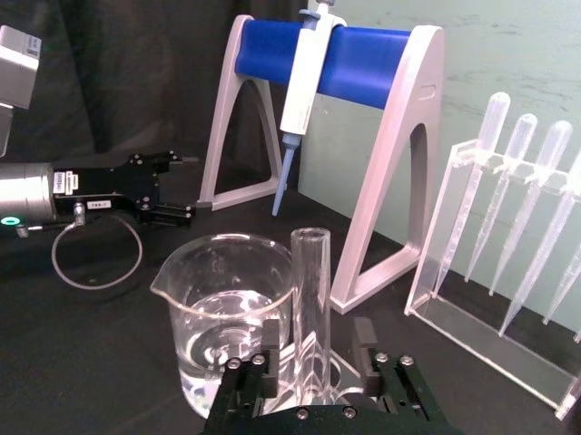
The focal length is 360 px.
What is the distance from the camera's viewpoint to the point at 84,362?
311 mm

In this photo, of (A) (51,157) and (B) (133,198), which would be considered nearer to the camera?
(B) (133,198)

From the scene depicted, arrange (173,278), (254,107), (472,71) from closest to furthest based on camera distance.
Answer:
1. (173,278)
2. (472,71)
3. (254,107)

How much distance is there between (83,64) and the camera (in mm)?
664

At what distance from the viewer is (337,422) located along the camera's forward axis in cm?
10.0

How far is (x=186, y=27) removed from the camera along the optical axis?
2.432ft

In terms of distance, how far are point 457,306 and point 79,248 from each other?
0.463m

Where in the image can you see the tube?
(310,290)

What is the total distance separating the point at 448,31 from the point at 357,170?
365 millimetres

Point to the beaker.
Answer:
(228, 309)

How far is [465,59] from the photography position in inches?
25.20

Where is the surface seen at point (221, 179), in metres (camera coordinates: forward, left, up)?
(0.671, 0.127, 0.072)

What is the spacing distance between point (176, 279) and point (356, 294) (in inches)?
8.34

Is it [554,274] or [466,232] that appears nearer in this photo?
[554,274]

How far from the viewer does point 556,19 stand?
21.00 inches

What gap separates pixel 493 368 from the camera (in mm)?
329

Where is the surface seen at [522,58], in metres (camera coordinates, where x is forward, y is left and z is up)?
(0.578, -0.380, 0.262)

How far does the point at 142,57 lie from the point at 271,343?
749 millimetres

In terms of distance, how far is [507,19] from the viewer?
0.575 m
